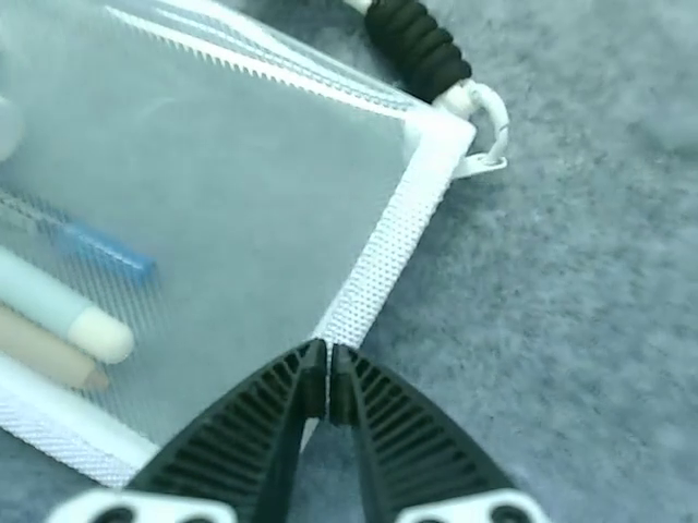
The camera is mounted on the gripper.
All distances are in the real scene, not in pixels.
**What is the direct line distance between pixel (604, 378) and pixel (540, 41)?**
Looks like 96 mm.

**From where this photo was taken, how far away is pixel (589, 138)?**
Estimated at 139 mm.

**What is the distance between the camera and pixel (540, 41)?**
About 142 mm from the camera.

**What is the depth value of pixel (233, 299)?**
It's about 136 mm away.

